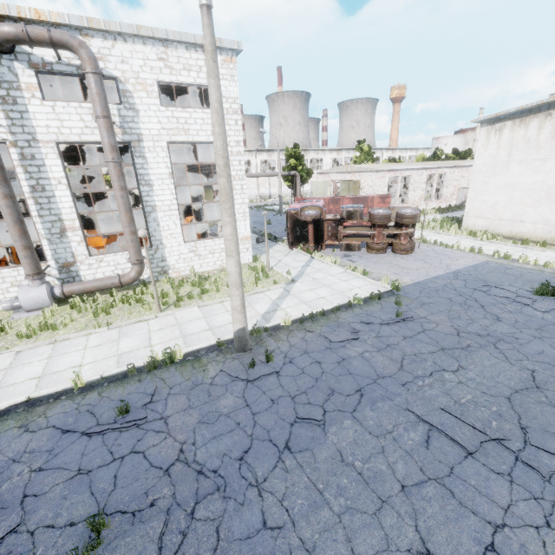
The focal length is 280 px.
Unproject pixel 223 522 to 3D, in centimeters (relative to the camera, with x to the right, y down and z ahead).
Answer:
(-87, 394, 446)

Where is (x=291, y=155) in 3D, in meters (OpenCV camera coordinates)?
(2.19, -18.66, 42.50)

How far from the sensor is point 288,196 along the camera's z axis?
61.9m

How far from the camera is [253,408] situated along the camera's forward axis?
662cm

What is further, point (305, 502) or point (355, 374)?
point (355, 374)

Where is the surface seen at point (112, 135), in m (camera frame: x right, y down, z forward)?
(-6.94, -5.96, 11.66)

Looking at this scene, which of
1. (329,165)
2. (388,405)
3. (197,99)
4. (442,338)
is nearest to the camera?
(388,405)

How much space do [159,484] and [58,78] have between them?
22.5 metres

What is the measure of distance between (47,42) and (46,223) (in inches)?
269

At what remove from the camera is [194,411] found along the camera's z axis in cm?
661

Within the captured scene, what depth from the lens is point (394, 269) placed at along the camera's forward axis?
15.2 metres

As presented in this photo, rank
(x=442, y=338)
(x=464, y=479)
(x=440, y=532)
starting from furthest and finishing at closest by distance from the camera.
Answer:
(x=442, y=338), (x=464, y=479), (x=440, y=532)

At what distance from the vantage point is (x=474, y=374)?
7.33 meters

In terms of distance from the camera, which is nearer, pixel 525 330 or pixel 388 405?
pixel 388 405

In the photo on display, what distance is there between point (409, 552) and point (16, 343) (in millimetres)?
12699

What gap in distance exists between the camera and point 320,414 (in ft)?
20.7

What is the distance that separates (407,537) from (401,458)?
129 cm

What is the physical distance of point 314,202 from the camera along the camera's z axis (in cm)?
1973

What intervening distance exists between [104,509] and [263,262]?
1279 cm

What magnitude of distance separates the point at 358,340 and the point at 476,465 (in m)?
4.29

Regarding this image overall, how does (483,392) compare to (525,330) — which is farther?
(525,330)

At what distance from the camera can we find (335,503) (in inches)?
183

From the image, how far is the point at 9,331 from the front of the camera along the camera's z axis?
10.5 metres
